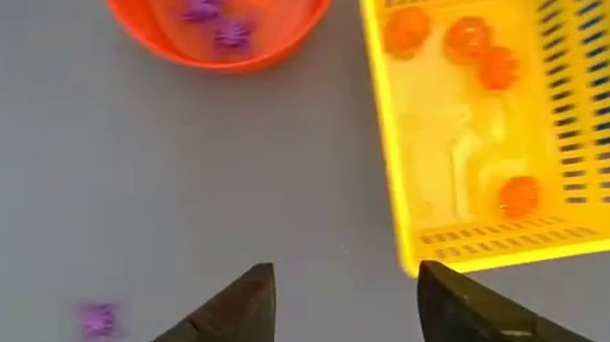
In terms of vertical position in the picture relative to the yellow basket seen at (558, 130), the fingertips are further down.
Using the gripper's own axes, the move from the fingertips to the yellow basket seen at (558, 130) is 12.6 centimetres to the right, 1.8 centimetres up and 13.9 centimetres forward.
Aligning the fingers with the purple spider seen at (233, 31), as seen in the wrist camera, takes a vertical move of 6.8 centimetres up.
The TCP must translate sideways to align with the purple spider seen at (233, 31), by 5.0 centimetres to the left.
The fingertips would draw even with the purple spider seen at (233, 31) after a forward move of 16.5 centimetres.
